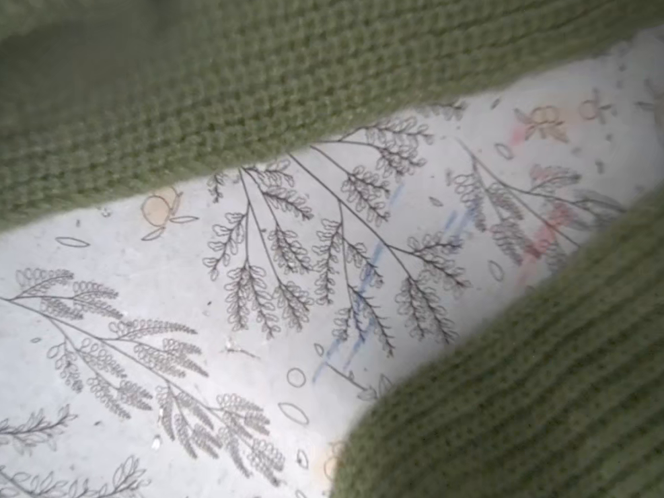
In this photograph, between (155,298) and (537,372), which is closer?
(537,372)

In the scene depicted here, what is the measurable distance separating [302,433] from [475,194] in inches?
3.75

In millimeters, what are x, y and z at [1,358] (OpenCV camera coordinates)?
(-110, 35, 168)

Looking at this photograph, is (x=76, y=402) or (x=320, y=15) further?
(x=76, y=402)

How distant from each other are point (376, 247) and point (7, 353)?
130mm

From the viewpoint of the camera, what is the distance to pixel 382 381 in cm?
15.1

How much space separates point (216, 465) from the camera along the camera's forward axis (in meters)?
0.158

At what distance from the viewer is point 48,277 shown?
166 millimetres

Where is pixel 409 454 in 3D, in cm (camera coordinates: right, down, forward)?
(2.5, 6.0, 13.6)

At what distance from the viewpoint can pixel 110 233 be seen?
162 millimetres

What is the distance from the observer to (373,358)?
151 mm

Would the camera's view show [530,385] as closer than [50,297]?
Yes

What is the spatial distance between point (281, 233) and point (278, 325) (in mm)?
29

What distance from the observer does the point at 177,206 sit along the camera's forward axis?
0.160 meters

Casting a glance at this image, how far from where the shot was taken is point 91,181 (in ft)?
0.511

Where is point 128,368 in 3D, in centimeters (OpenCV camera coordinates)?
(-6.7, 3.8, 16.2)

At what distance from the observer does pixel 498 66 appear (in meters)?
0.141

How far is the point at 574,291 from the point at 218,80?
0.425 ft

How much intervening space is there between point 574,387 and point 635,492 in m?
0.037

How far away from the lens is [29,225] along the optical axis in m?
0.166
